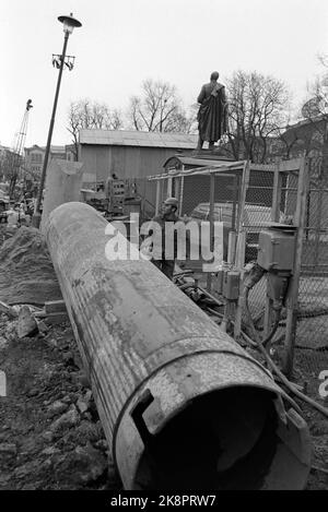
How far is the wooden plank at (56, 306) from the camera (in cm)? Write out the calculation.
Edge pixels: (44, 308), (65, 306)
Real size ≈ 27.5 cm
Size in pixels = √((65 - 44)² + (308 - 306)²) = 21 px
Focal length ≈ 480 px
Distance = focal length · real size / size in pixels = 480 · 27.5 / 21 = 628.6 cm
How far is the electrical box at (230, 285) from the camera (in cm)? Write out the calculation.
Edge pixels: (232, 270), (230, 301)
Real size ≈ 32.9 cm
Size in pixels = √((232 - 230)² + (301 - 270)²) = 31 px
Distance = focal length · real size / size in pixels = 480 · 32.9 / 31 = 509.4 cm
